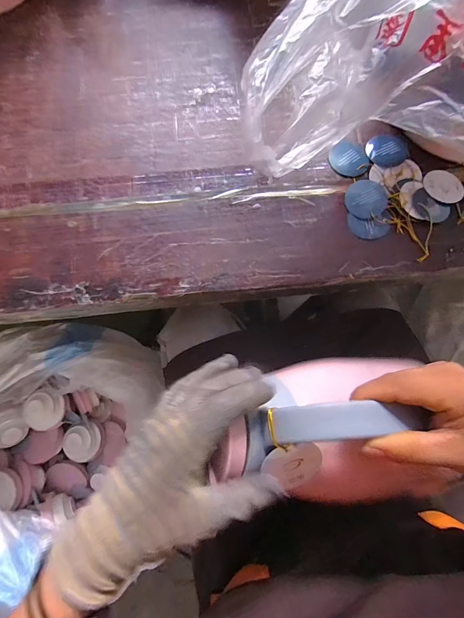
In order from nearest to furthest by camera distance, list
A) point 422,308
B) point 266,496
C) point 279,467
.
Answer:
1. point 266,496
2. point 279,467
3. point 422,308

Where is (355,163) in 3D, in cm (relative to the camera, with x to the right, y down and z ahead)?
(16.2, -19.2, 42.1)

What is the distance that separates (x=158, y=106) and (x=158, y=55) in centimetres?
8.6

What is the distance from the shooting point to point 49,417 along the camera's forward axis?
63.8 centimetres

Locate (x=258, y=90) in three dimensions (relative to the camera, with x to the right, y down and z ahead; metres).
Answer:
(0.017, -0.138, 0.202)

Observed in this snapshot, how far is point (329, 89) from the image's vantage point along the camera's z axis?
274 mm

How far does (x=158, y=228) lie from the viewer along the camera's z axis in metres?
0.399

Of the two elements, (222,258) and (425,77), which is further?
(222,258)

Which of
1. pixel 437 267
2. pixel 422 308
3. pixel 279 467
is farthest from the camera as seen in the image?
pixel 422 308

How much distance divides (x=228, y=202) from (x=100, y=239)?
0.550ft

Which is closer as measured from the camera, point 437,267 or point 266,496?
point 266,496

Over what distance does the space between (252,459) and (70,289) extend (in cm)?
28.8

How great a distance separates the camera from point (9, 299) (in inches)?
14.92

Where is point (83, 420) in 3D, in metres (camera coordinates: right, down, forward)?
(-0.313, 0.236, 0.676)

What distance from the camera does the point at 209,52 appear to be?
459 millimetres

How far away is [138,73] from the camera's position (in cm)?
45.2

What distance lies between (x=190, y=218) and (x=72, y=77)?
0.275 m

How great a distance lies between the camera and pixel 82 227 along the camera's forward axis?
40.1 cm

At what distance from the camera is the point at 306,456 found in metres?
0.244

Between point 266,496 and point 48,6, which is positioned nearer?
point 266,496

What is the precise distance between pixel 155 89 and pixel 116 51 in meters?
0.083

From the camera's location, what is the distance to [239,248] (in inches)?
15.59

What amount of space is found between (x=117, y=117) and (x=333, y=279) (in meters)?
0.363
